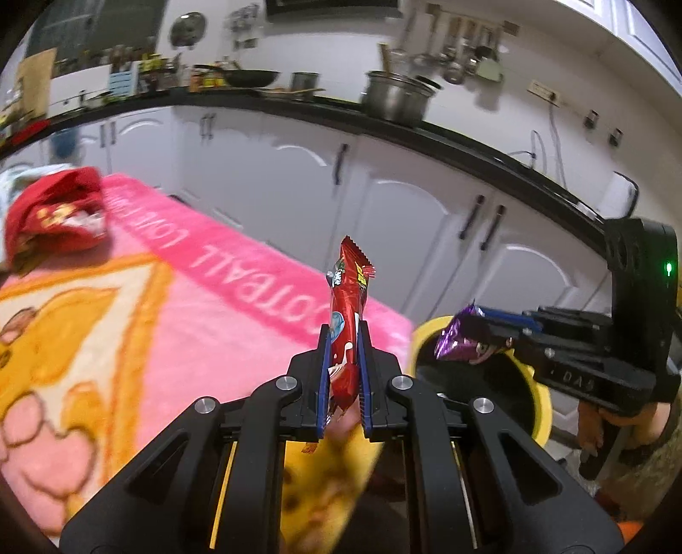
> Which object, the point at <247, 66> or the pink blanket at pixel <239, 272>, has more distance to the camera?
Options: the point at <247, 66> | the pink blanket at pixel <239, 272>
the point at <247, 66>
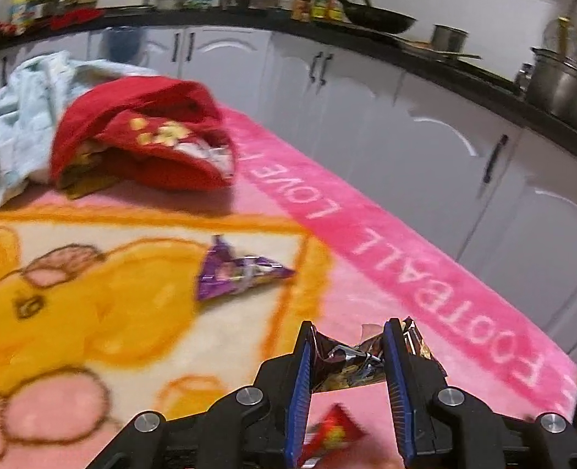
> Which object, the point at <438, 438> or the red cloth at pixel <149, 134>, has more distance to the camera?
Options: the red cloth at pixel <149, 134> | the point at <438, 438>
the red cloth at pixel <149, 134>
